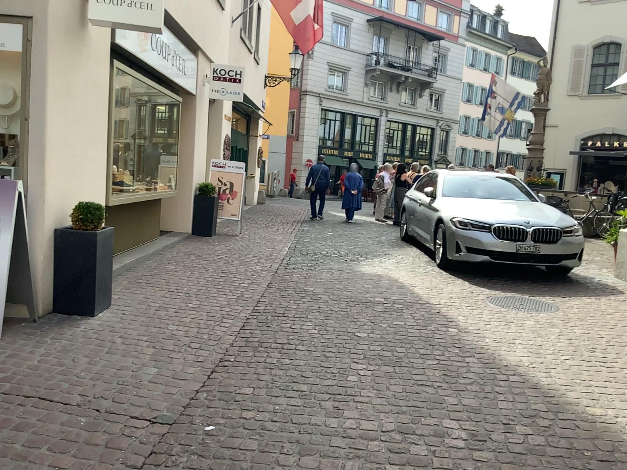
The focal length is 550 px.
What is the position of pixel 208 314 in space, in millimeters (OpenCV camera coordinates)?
(-908, 690, 4800)

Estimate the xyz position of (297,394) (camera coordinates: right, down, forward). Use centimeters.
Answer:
(-10, 94, 327)

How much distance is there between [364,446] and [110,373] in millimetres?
1667

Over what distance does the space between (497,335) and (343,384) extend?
173 cm

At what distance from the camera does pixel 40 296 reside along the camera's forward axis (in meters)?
4.28

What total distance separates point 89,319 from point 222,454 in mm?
2242

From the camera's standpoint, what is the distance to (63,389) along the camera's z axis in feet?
10.2

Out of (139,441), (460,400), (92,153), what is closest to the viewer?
(139,441)

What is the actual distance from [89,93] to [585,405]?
4.35m

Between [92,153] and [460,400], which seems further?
[92,153]

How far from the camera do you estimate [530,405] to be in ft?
10.5

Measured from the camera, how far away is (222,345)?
407 cm

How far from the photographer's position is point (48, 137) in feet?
13.6

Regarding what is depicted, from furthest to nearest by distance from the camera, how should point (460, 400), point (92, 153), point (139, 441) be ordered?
point (92, 153) > point (460, 400) > point (139, 441)

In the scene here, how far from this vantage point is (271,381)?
11.3 ft

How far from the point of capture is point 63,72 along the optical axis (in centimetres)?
427

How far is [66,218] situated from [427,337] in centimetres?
308

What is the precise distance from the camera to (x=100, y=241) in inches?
172

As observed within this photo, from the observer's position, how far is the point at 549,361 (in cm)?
395

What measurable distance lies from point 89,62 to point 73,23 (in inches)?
14.7

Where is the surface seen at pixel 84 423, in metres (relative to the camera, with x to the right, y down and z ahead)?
(-1.15, 0.95, 2.77)

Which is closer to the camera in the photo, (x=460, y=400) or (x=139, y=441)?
(x=139, y=441)
